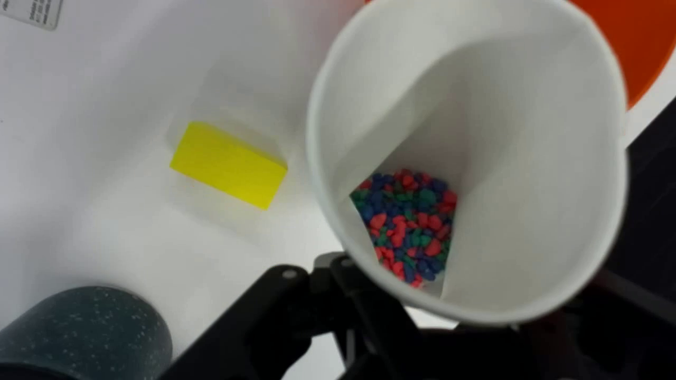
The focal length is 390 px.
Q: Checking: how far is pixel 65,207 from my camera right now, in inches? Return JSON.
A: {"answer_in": 9.2}
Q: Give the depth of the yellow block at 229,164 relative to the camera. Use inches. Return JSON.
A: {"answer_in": 8.5}
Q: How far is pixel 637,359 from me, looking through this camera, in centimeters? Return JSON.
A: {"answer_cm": 9.4}
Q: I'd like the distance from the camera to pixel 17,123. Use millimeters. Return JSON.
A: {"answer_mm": 221}
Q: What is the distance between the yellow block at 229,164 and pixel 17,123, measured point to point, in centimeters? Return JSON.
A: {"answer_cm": 12.5}
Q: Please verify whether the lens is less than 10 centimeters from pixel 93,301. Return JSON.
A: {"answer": false}
